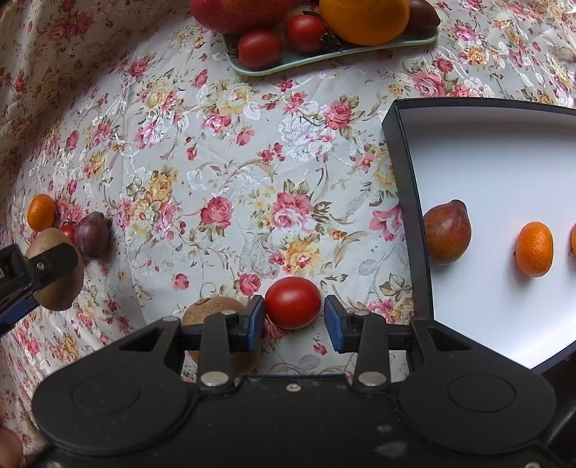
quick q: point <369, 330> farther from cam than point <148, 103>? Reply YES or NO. NO
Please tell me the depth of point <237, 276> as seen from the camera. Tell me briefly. Along the camera's viewing axis, point <237, 276> is 19.1 centimetres out.
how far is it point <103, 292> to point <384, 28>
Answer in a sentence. Measured in 3D, the distance from point <103, 292> to point <384, 28> is 32.5 centimetres.
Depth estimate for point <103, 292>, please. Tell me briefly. By my estimate, point <103, 292> is 20.4 centimetres from the camera.
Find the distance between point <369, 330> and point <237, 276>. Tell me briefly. Going straight from point <369, 330> to point <237, 276> covers 12.8 centimetres.
